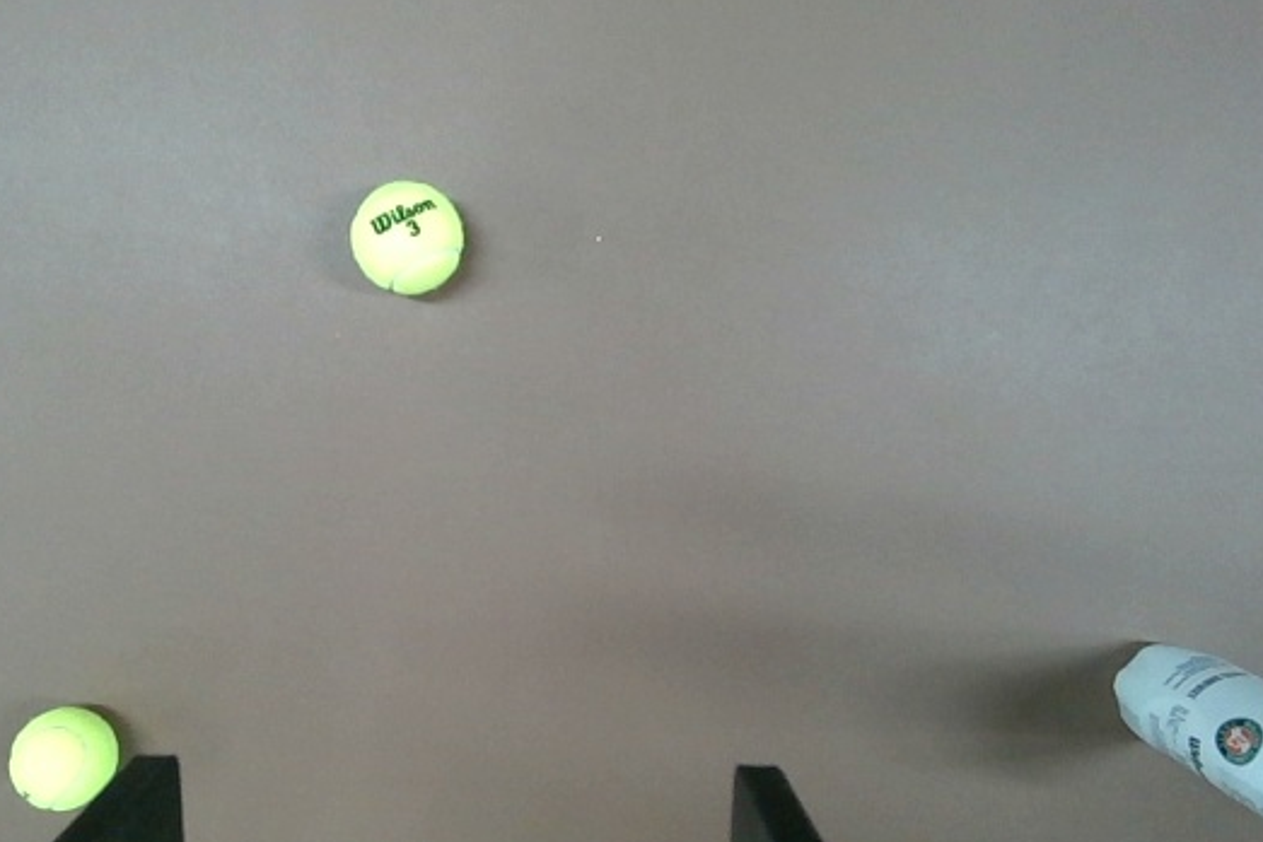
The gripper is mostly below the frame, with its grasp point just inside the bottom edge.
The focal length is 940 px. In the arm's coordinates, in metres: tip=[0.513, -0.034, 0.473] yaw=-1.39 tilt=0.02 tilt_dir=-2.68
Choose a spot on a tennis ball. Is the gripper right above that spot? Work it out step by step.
Tennis ball: pixel (404, 235)
Where the gripper would land: (498, 477)
Offset right in the image ≈ -0.051 m
Offset up in the image ≈ 0.156 m
Image right, in the arm's axes = (cos(yaw), sin(yaw)) = (cos(-1.39), sin(-1.39)) = (0.180, -0.984)
Image up, in the arm's axes = (-sin(yaw), cos(yaw)) = (0.984, 0.180)
Move = offset right × image right + offset up × image up = -0.051 × (0.180, -0.984) + 0.156 × (0.984, 0.180) = (0.144, 0.078) m
Goal = tip + move = (0.513, -0.034) + (0.144, 0.078) = (0.657, 0.044) m
Length of the move = √(0.144² + 0.078²) = 0.164 m
Lined up (within 0.02 m)? 0.164 ≥ 0.02, so no
